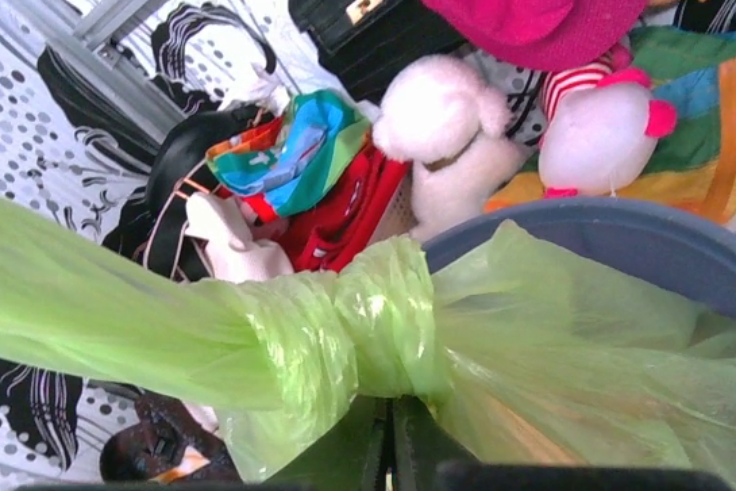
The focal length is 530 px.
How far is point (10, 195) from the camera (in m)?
0.654
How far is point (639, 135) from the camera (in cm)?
48.5
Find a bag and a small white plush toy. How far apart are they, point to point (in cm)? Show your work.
Bag: at (368, 35), depth ≈ 55.8 cm
Small white plush toy: at (443, 121), depth ≈ 55.7 cm
Difference in the image plane ≈ 12.3 cm
Depth difference = 55.8 - 55.7 = 0.1 cm
Total distance = √(difference in the image plane² + depth difference²) = √(12.3² + 0.1²) = 12.3 cm
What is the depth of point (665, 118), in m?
0.477
